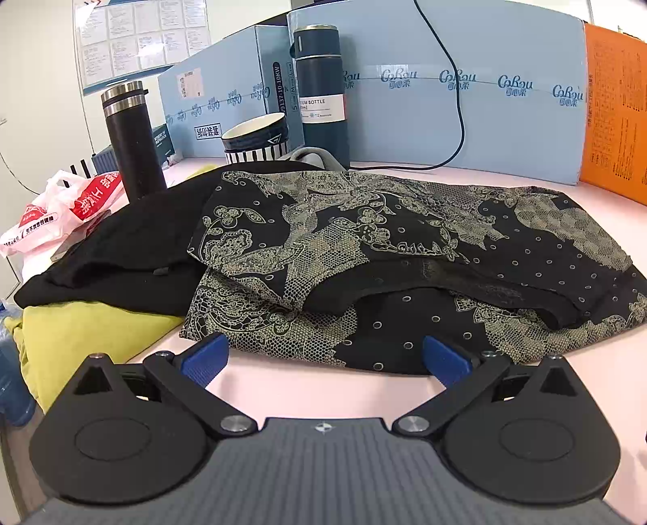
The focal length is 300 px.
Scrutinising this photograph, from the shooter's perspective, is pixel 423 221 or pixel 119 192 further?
pixel 119 192

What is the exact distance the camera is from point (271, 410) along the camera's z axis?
0.129 meters

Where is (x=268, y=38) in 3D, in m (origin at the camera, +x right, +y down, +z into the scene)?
(-0.102, -0.418, 0.438)

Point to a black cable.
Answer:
[462,128]

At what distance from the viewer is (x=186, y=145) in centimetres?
73.4

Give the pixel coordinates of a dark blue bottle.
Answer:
(321,95)

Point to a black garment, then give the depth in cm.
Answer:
[133,250], 22.1 cm

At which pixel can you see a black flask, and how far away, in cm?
(131, 141), 34.8 cm

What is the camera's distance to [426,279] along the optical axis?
0.181m

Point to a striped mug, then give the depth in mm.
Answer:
[256,137], 418 mm

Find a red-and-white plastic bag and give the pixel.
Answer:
(60, 210)

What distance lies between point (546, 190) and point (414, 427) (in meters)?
0.336

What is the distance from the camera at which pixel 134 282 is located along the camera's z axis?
0.193 meters

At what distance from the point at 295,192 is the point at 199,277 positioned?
117 millimetres

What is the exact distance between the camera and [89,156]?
1439 millimetres

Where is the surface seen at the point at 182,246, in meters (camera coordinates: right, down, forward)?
(-0.109, -0.014, 0.215)

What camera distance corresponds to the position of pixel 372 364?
142mm

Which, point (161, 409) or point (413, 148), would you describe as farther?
point (413, 148)

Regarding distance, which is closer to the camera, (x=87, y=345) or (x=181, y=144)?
(x=87, y=345)

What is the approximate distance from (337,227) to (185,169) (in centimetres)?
59.0

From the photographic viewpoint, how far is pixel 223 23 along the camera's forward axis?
1920mm

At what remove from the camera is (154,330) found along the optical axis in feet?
0.560

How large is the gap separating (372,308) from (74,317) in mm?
200
